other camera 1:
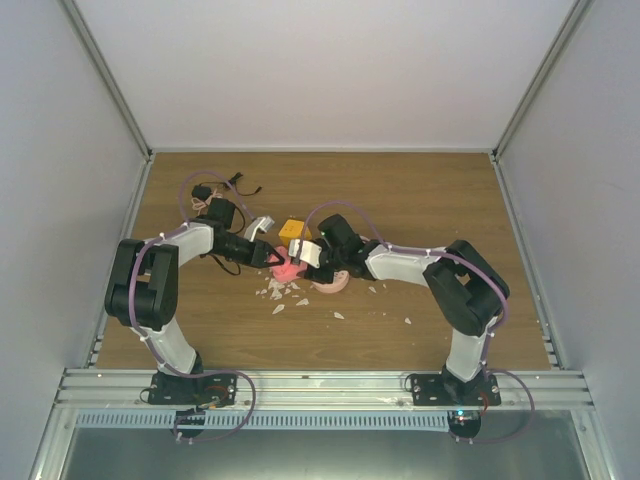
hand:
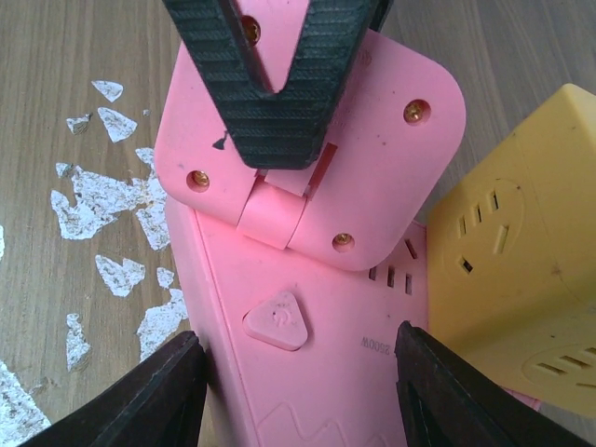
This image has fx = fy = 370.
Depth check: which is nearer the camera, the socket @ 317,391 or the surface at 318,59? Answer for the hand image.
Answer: The surface at 318,59.
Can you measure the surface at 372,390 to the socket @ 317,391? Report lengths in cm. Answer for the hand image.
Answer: 1.5 centimetres.
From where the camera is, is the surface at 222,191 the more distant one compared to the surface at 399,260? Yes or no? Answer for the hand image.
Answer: No.
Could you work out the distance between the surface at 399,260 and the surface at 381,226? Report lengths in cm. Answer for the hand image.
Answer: 2.9 centimetres.
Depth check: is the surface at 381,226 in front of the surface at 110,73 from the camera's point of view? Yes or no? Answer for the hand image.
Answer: Yes.
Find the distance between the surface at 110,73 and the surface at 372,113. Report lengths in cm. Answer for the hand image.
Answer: 13.0 centimetres.
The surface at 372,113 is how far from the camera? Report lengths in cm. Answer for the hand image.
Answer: 8.0 centimetres.
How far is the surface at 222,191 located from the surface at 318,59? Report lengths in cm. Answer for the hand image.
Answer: 4.1 centimetres.
